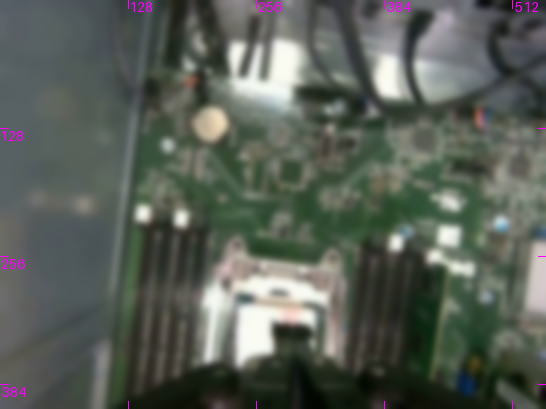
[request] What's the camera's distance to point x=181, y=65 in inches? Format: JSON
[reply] {"answer_in": 8.3}
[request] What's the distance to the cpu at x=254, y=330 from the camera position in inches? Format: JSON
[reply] {"answer_in": 7.2}
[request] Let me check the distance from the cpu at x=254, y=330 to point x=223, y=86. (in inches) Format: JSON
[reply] {"answer_in": 5.5}
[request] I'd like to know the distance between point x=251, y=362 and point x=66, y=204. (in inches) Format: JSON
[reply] {"answer_in": 3.8}
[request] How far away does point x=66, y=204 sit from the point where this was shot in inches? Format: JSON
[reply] {"answer_in": 5.4}
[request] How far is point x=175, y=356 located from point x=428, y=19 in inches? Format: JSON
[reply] {"answer_in": 9.9}
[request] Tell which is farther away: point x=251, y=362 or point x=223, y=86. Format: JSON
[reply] {"answer": "point x=223, y=86"}
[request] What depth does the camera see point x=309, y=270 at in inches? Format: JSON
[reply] {"answer_in": 7.6}
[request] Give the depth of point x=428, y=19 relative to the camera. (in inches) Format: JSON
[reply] {"answer_in": 7.9}
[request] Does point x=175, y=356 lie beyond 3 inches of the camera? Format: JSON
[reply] {"answer": true}
